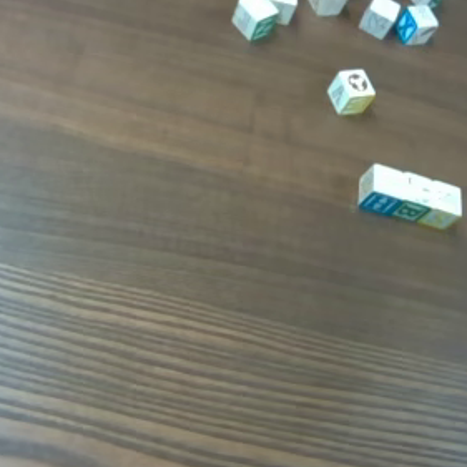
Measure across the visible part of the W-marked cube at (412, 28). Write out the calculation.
True size ≈ 4.5 cm
Edges: (401, 40), (431, 10)
Size in the image = sqrt((431 - 401)^2 + (40 - 10)^2) = 42 px
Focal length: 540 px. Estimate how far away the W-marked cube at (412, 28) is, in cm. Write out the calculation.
Distance = focal length * true size / size in the image = 540 * 4.5 / 42 = 57.9 cm
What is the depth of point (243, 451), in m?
0.378
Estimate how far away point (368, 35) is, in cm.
59.3
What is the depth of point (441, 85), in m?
0.593
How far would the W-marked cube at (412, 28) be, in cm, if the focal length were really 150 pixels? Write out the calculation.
Distance = focal length * true size / size in the image = 150 * 4.5 / 42 = 16.1 cm
